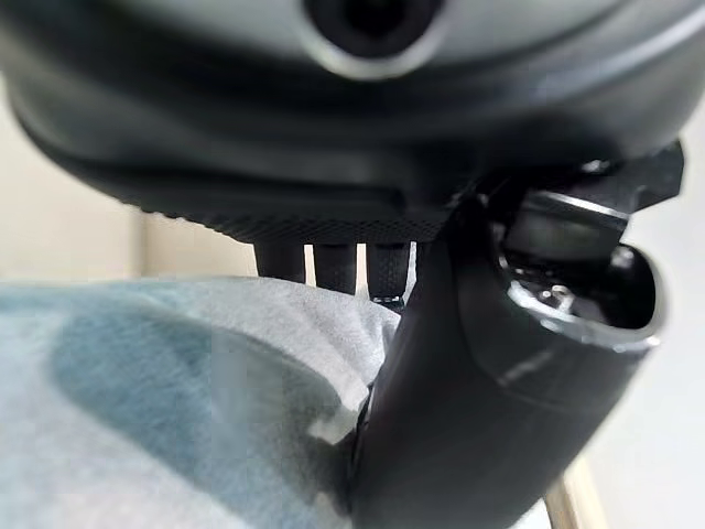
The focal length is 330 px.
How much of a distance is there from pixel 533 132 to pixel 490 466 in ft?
0.216

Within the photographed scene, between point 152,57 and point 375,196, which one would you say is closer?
point 152,57

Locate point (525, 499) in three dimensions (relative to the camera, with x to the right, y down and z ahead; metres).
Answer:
(0.039, 0.056, 0.083)

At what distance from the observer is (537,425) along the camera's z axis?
0.209ft

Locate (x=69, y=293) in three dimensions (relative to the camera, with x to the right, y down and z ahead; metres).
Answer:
(-0.074, 0.004, 0.082)

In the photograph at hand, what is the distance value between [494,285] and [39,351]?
0.285ft

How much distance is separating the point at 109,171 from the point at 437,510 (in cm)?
10.7

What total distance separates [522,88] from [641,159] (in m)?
0.030

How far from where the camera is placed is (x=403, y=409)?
0.079 m

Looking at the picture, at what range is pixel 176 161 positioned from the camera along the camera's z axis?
0.195ft

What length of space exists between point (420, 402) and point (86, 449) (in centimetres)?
6.6

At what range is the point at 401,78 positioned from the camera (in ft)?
0.158

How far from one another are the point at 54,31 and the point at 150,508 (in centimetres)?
7.9

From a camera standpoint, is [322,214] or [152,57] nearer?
[152,57]

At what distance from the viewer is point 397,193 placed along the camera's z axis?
2.53 inches

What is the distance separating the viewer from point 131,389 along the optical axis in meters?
0.072

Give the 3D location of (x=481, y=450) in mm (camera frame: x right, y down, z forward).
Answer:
(23, 36, 69)

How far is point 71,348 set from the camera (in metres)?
0.068

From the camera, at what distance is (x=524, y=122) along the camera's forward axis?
0.170 feet

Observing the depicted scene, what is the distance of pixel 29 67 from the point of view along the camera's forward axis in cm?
4.8
